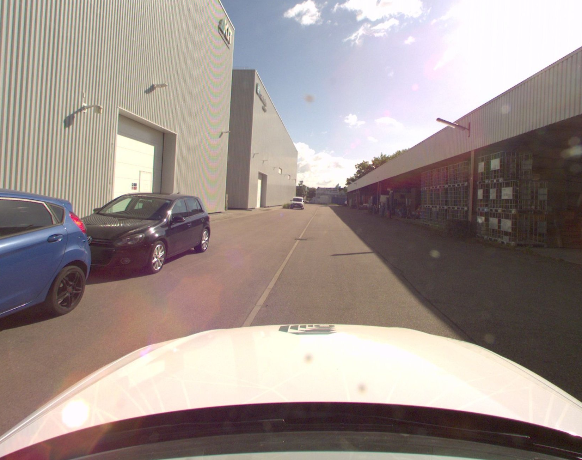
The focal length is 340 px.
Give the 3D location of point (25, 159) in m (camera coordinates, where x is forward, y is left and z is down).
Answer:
(8.84, 6.77, -1.80)

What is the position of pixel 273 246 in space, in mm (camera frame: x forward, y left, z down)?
(11168, 559, 500)

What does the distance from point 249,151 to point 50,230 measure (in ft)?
105

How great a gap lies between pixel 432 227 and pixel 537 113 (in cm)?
1052

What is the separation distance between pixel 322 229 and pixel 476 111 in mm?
9127

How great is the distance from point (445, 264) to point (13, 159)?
10.8 meters

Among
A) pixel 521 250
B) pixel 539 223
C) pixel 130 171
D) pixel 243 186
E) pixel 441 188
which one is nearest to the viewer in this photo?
pixel 521 250

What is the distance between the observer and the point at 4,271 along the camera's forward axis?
339 cm

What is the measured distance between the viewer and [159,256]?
261 inches

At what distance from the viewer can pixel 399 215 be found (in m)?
32.4

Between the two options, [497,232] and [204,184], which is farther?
[204,184]

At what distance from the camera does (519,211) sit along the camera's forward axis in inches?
493

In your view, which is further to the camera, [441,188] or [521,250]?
[441,188]

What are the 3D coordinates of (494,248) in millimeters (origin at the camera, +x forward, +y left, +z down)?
(11485, -6901, 595)

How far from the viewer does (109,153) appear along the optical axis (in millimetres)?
12186

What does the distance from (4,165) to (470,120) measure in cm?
1697

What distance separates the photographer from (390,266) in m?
7.83

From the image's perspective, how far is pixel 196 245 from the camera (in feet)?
29.6

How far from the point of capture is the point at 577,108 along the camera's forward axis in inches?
335

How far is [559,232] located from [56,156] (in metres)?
16.4

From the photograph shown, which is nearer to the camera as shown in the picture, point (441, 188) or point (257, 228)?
point (257, 228)

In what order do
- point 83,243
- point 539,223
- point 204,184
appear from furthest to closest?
1. point 204,184
2. point 539,223
3. point 83,243

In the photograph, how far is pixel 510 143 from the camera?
1966 centimetres
